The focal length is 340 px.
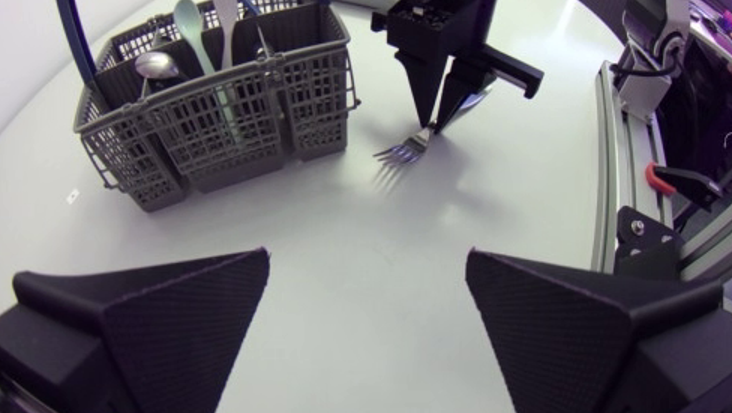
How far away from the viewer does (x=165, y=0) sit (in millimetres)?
537

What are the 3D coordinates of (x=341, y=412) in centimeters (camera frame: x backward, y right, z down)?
(-20.0, -1.7, 14.0)

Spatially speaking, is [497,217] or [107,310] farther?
[497,217]

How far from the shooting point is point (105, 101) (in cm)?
22.8

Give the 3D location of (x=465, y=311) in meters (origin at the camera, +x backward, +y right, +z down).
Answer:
(-0.239, 0.074, 0.080)

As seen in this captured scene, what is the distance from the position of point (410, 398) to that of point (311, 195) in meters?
0.182

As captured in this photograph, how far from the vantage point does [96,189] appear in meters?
0.287

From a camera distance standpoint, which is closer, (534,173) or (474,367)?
(474,367)

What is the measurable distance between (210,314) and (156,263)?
23.0cm

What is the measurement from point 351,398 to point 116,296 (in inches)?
7.89

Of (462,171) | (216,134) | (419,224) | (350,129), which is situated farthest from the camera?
(350,129)

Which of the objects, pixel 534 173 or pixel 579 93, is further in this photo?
pixel 579 93

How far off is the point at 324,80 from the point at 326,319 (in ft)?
0.577

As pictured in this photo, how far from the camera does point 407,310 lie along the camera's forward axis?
24.0 cm

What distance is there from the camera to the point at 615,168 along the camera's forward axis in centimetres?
26.4

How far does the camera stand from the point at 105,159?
209mm

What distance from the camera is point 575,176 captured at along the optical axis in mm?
305

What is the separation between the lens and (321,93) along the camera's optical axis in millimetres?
248

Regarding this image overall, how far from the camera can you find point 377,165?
1.009 feet

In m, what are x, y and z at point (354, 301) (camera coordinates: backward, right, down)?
(-0.244, -0.008, 0.070)

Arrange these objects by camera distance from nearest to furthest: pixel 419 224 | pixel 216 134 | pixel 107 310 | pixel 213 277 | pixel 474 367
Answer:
pixel 107 310 → pixel 213 277 → pixel 474 367 → pixel 216 134 → pixel 419 224

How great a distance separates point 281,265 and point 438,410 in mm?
159

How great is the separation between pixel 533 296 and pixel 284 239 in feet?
0.733
